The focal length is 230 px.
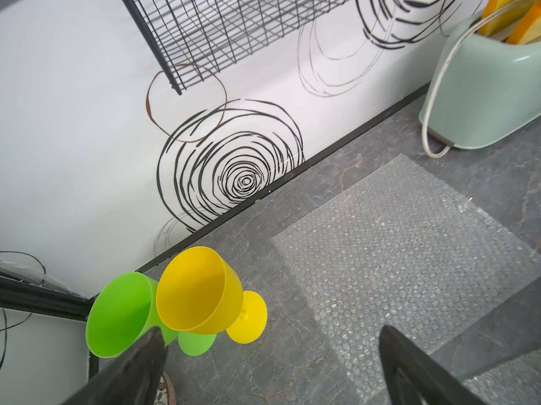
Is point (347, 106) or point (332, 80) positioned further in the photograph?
point (347, 106)

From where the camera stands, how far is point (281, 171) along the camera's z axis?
528 mm

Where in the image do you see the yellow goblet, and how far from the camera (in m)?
(198, 291), 0.286 m

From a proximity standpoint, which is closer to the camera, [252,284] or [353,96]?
[252,284]

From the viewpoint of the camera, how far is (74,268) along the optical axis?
0.446m

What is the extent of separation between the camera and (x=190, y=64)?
0.323 m

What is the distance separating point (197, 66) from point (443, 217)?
43.8cm

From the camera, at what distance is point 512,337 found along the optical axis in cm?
27.3

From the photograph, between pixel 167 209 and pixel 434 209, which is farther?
pixel 167 209

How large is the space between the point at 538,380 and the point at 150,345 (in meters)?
0.404

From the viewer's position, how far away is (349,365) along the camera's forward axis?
30.0cm

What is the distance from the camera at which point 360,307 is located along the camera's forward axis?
330 mm

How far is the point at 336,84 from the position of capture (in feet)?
1.488

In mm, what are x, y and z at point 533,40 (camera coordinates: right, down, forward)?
(334, -194, 290)

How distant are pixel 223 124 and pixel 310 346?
14.24 inches

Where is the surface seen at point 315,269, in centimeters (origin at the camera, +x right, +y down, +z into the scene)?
(7.4, 10.5, 37.5)

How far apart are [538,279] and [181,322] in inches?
17.61

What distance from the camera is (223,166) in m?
0.456
